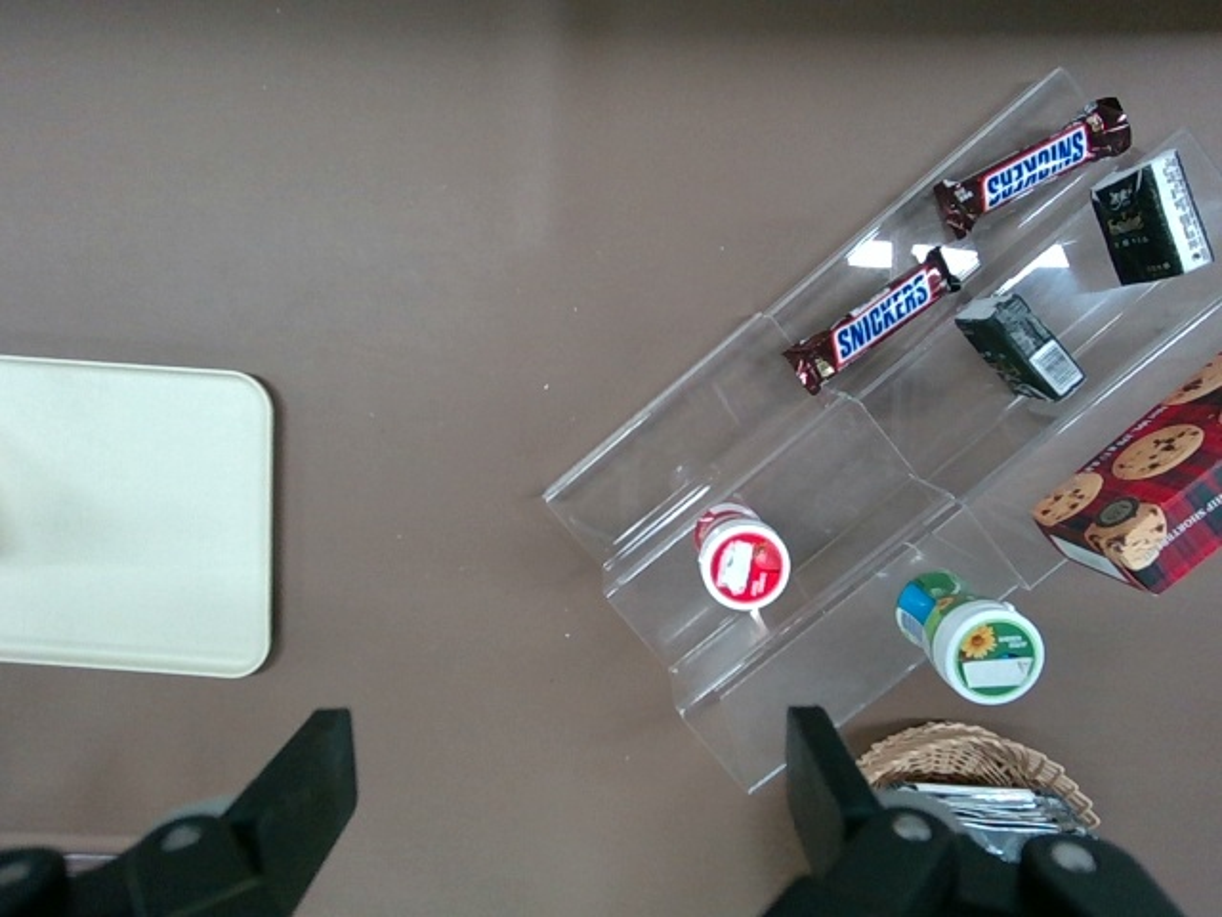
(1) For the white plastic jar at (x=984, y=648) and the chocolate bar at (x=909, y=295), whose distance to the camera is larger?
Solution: chocolate bar
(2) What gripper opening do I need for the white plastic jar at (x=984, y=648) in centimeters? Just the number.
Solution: 4.6
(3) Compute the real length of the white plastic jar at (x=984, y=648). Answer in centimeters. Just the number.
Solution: 8.1
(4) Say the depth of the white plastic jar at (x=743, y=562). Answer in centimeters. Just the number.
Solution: 41.4
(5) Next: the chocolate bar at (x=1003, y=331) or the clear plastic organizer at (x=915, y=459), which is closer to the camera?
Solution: chocolate bar
